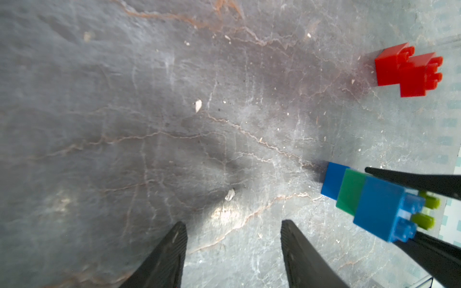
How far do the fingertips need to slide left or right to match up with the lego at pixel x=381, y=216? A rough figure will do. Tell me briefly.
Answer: That's 10 centimetres right.
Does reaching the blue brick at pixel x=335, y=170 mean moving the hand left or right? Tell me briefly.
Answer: Looks like right.
